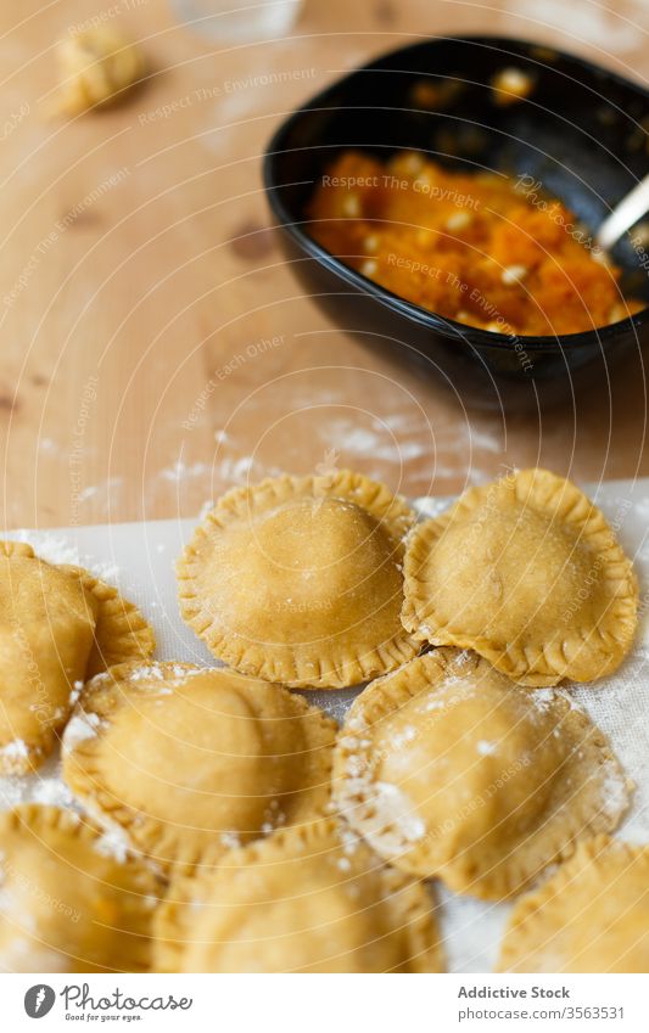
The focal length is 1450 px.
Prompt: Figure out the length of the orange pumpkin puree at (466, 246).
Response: Approximately 110mm.

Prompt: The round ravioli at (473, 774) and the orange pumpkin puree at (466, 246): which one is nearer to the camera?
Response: The round ravioli is the nearer one.

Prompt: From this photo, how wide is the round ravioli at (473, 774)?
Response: That'd be about 74mm.

